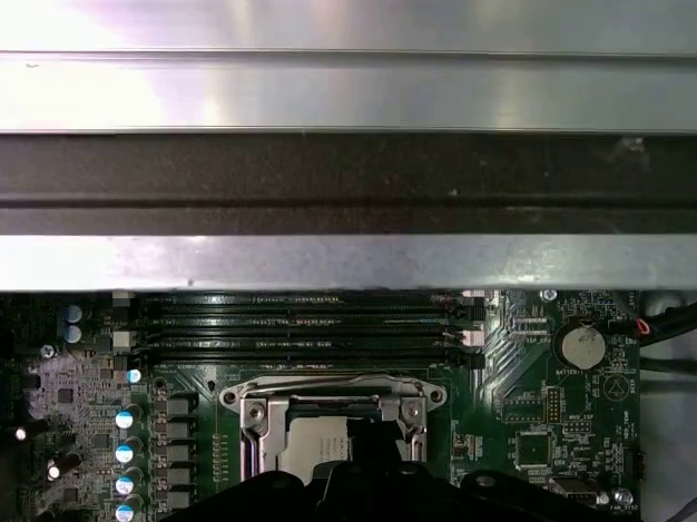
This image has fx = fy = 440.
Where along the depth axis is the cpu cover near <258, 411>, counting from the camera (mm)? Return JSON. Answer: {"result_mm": 193}
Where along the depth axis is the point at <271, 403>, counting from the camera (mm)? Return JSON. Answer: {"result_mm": 192}
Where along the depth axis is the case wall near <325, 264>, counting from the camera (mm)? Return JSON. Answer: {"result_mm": 53}
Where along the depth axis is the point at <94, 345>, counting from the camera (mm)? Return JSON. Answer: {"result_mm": 198}
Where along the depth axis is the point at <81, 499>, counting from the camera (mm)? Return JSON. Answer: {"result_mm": 196}
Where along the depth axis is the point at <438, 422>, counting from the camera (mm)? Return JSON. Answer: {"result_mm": 201}
